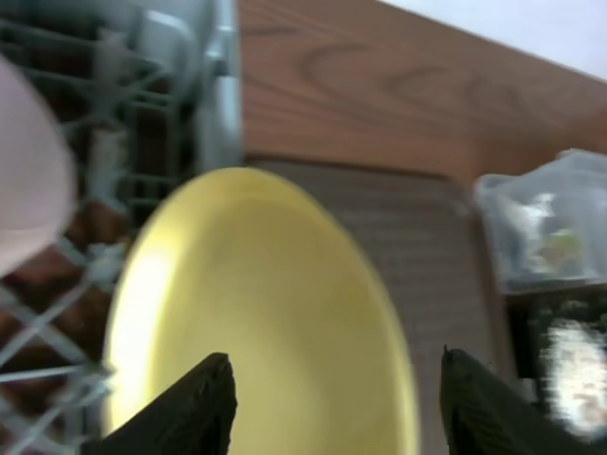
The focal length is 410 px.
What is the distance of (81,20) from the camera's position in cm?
26.5

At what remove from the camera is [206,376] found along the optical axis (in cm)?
8.1

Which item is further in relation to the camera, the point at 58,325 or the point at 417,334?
the point at 417,334

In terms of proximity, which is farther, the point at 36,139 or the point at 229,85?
the point at 229,85

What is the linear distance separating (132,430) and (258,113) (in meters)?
0.311

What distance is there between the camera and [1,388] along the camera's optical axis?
0.720ft

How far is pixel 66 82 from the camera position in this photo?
0.263 m

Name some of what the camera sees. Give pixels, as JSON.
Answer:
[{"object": "racked yellow plate", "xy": [252, 272]}]

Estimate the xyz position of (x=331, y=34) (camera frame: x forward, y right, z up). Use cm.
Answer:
(40.6, 2.9, 19.1)

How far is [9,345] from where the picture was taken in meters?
0.226

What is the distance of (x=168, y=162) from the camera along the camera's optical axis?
0.946 ft

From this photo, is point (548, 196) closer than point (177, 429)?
No

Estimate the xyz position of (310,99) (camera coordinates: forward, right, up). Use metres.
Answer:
(0.377, 0.007, 0.117)

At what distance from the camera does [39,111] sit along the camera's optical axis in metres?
0.193

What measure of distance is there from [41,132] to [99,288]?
0.333ft

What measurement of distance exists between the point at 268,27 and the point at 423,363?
337mm

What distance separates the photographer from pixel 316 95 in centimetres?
38.1

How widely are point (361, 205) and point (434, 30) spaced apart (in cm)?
27.1
